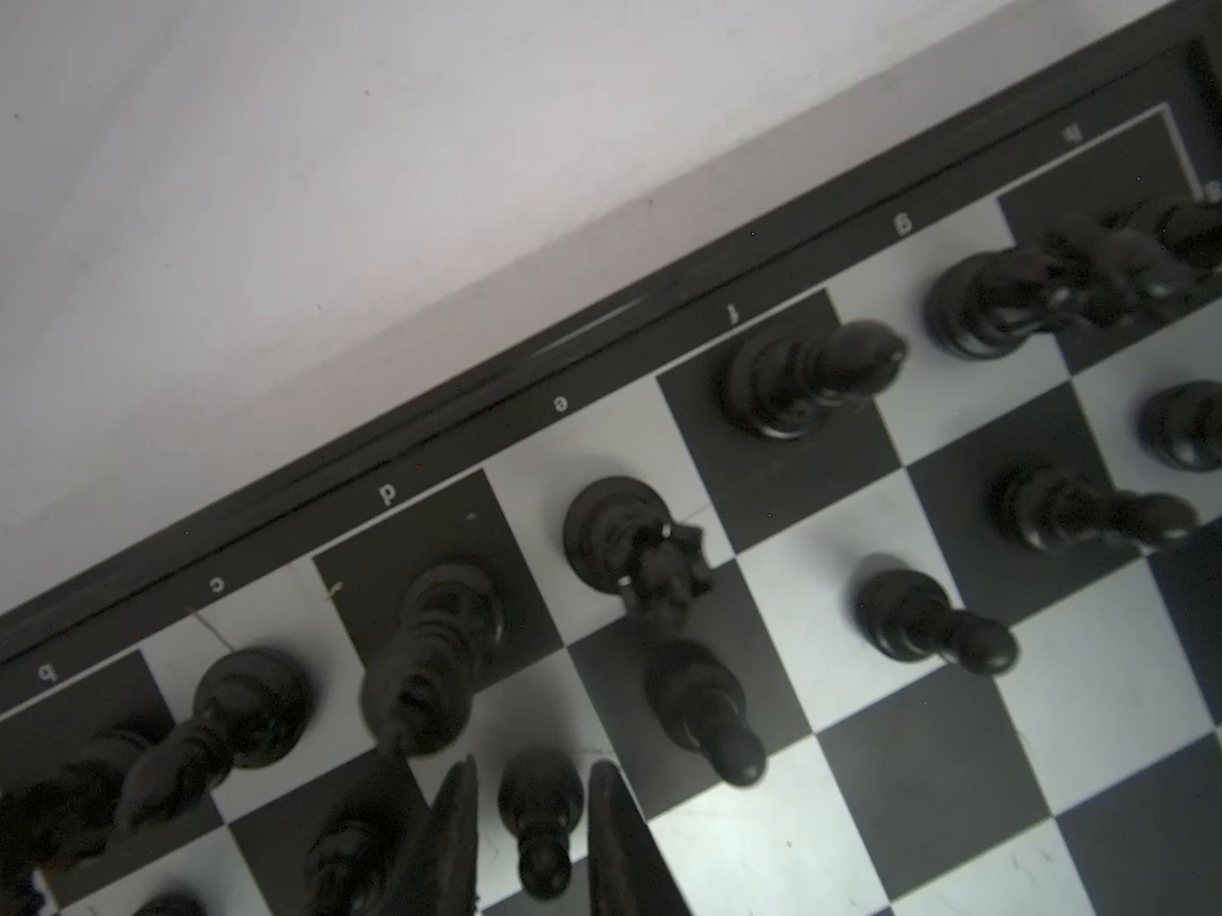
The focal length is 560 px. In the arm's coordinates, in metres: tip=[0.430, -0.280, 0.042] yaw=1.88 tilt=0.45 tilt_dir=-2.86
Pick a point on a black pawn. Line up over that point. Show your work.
Black pawn: pixel (540, 814)
Spot straight below the gripper: (530, 802)
Offset right in the picture ≈ 0.002 m
Offset up in the picture ≈ -0.002 m
Picture right, in the arm's axes = (cos(yaw), sin(yaw)) = (cos(1.88), sin(1.88)) = (-0.304, 0.953)
Picture up, in the arm's axes = (-sin(yaw), cos(yaw)) = (-0.953, -0.304)
Move = offset right × picture right + offset up × picture up = 0.002 × (-0.304, 0.953) + (-0.002) × (-0.953, -0.304) = (0.001, 0.003) m
Target = tip + move = (0.430, -0.280) + (0.001, 0.003) = (0.431, -0.277) m
Distance to move = √(0.001² + 0.003²) = 0.003 m
Lined up before the move (within 0.02 m)? 0.003 < 0.02, so yes
